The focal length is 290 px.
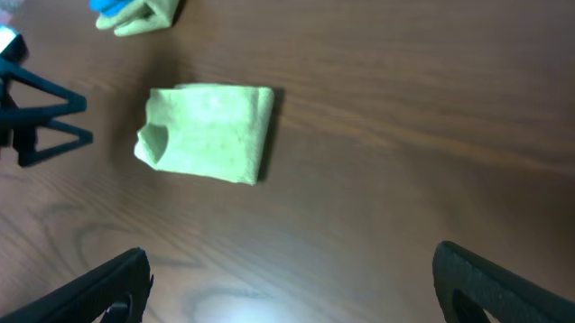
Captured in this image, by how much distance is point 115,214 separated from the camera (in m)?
0.384

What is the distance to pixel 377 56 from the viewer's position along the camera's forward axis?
1.110ft

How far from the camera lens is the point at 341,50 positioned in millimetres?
357

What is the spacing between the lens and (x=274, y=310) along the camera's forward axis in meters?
0.280

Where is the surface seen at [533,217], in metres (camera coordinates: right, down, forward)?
(0.202, 0.046, 0.240)

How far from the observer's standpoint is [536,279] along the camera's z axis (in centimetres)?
22.7

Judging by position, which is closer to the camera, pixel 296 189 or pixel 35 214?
pixel 296 189

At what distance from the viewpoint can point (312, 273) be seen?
28.0 centimetres

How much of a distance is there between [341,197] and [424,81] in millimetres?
152

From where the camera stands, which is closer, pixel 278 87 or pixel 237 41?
pixel 278 87

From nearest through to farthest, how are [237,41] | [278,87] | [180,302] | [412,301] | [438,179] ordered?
[412,301] < [438,179] < [180,302] < [278,87] < [237,41]

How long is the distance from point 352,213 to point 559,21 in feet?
0.906

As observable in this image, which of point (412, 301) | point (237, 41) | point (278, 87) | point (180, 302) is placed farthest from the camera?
point (237, 41)

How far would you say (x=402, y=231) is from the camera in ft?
0.880

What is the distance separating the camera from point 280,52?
15.23 inches

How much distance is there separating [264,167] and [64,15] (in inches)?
24.66

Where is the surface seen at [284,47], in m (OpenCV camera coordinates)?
(-0.004, -0.152, 0.388)

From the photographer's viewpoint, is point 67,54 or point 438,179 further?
point 67,54

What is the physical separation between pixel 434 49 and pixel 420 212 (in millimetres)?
181

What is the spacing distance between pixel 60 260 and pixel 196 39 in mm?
369

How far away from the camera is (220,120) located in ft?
1.112

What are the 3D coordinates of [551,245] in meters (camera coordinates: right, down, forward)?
(0.207, 0.066, 0.230)

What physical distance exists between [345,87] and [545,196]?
21.0 cm
